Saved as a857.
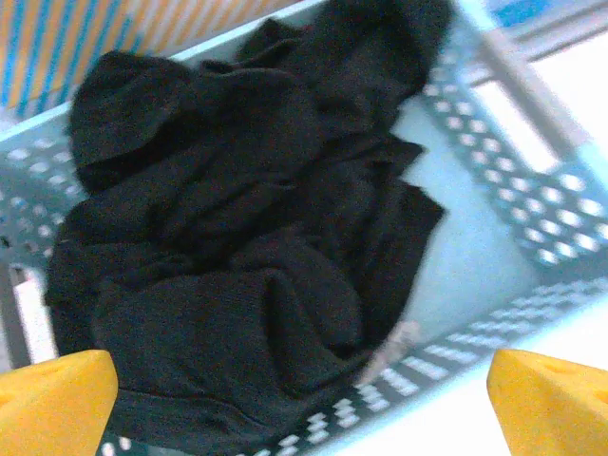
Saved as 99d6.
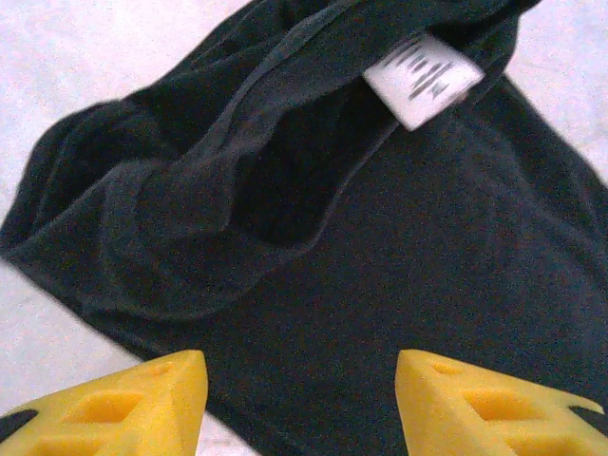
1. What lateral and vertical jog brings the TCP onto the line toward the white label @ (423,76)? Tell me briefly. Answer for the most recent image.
Needs 4.2 cm right and 6.4 cm up to point at the white label @ (423,76).
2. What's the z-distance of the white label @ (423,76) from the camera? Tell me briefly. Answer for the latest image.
I'd estimate 12.7 cm.
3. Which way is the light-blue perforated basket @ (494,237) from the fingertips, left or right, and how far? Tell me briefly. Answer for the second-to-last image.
Probably 12.8 cm right.
